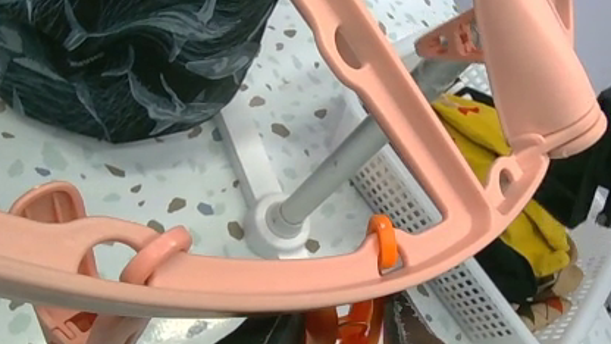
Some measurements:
By how much, and which way, is the white slotted basket near (387, 185) off to the side of the gripper? Use centimetres.
2.2 cm right to line up with the white slotted basket near (387, 185).
Is the pink clip near (90, 343) within a radius of 4 cm around the gripper fingertips?
No
Tell me how much farther the gripper must advance to line up with the white slotted basket near (387, 185). Use centimetres.
Around 31.4 cm to go.
